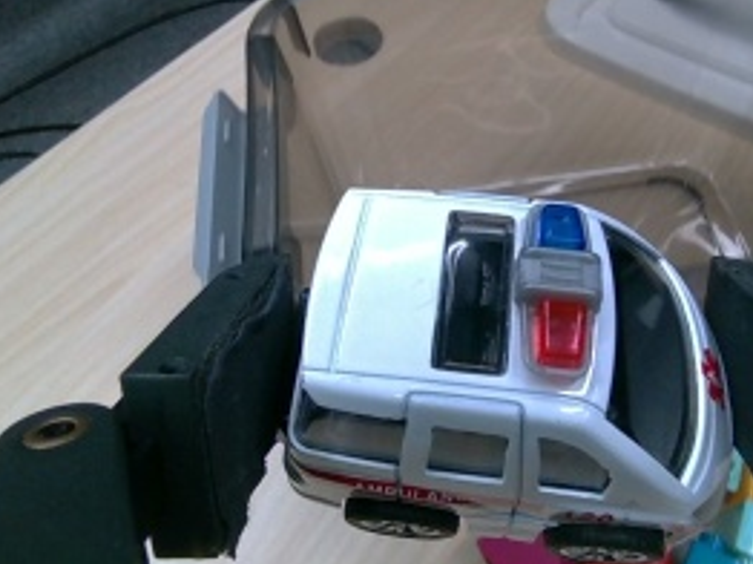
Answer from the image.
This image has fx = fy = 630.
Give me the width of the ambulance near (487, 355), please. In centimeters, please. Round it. Approximately 6 centimeters.
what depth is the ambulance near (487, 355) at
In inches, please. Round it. The depth is 3 inches.
